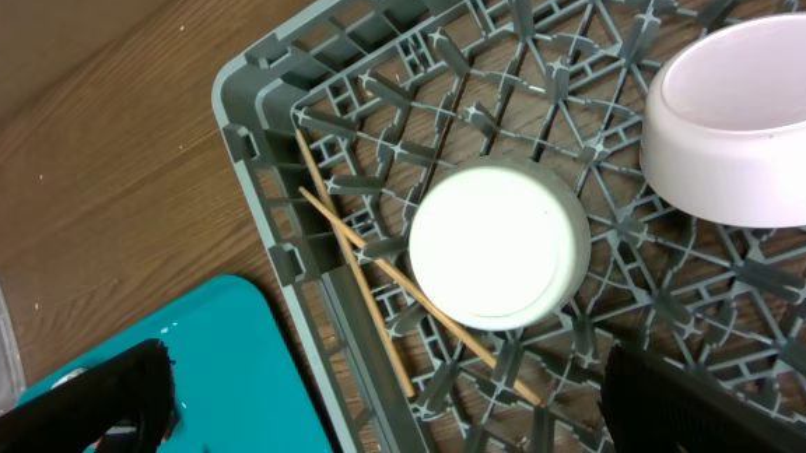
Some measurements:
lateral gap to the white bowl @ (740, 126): right: 163 mm
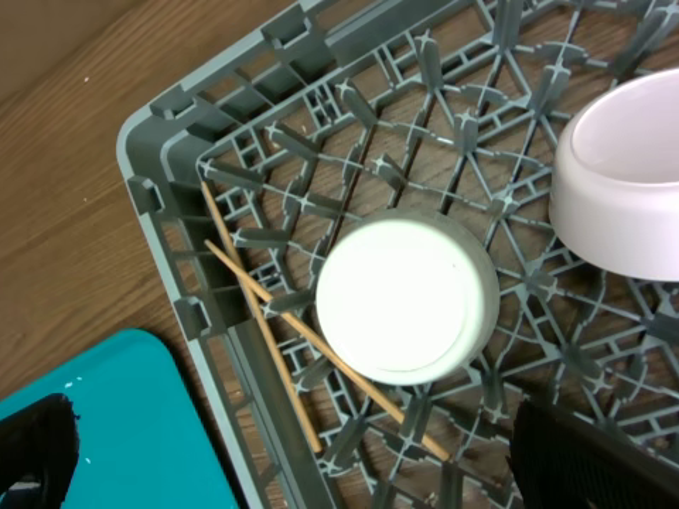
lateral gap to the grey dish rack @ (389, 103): right: 73 mm
